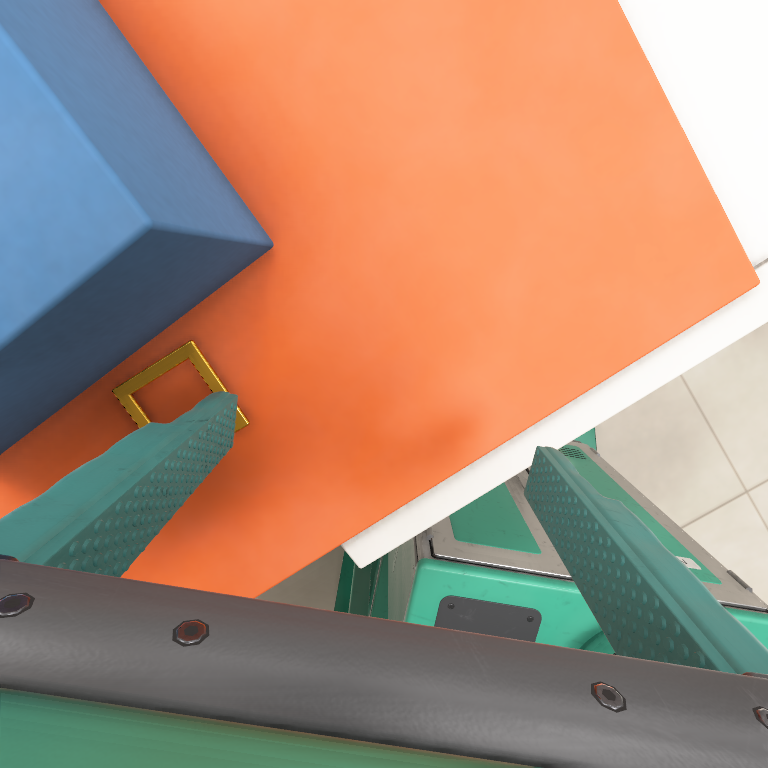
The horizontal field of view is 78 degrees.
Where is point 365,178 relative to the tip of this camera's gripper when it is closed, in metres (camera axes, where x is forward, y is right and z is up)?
(0.031, -0.009, 0.129)

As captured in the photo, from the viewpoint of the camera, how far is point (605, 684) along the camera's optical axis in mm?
69

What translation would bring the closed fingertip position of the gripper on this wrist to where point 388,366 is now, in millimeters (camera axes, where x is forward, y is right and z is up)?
(53, 2, 36)

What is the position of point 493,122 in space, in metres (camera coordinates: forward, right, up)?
(0.230, 0.053, 0.126)

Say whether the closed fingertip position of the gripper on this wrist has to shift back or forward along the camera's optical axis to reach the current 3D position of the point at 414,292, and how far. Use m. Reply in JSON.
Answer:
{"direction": "forward", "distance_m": 0.044}

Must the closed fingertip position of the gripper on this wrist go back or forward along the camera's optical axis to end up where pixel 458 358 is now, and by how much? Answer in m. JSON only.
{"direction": "forward", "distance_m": 0.052}

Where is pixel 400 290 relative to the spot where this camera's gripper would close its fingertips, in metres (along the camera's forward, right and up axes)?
(0.043, 0.009, 0.076)

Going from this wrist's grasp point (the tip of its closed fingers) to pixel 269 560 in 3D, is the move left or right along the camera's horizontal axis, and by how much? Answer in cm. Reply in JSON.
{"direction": "left", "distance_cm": 7.0}

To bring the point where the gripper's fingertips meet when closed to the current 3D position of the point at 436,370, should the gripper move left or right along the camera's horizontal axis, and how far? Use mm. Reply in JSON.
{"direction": "right", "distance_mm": 29}

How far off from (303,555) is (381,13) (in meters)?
0.29

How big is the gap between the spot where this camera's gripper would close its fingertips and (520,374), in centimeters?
9.7

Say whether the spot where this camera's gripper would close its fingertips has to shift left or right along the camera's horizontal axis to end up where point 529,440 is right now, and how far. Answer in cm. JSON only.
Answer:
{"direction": "right", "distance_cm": 8.5}

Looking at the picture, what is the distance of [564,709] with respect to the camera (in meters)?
0.06

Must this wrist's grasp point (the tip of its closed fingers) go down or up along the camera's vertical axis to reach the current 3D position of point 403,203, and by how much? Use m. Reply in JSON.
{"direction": "up", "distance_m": 0.118}

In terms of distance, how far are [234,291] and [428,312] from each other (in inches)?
4.06

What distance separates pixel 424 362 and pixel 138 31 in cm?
20.9

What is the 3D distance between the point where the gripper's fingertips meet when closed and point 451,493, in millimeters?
98

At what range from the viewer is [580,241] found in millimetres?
242

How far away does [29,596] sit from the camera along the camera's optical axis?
0.07 m

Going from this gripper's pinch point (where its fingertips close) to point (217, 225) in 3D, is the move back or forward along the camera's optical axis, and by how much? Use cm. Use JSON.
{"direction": "back", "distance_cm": 3.6}
